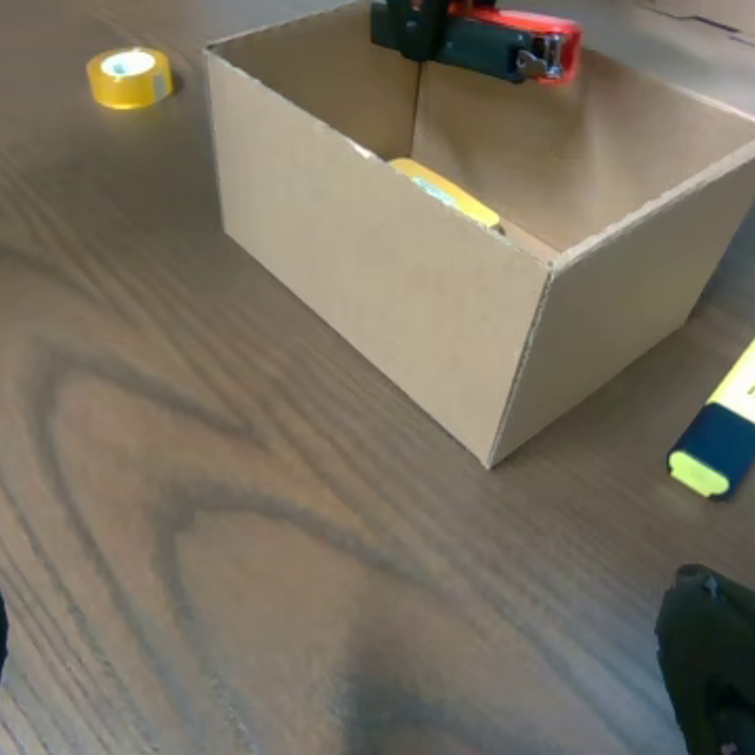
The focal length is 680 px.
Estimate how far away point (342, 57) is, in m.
0.33
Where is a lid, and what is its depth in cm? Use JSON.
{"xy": [751, 72], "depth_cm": 28.3}
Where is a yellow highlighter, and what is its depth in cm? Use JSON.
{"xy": [714, 454], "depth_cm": 25.3}
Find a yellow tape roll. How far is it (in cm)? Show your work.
Pixel: (126, 72)
Opposite edges: (89, 78), (170, 78)
Apparent size = 170 - 89 = 81 px
Physical size ~ 5.5 cm
Distance = focal length * physical size / apparent size = 680 * 5.5 / 81 = 46.2 cm
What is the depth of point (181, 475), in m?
0.26
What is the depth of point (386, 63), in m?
0.35
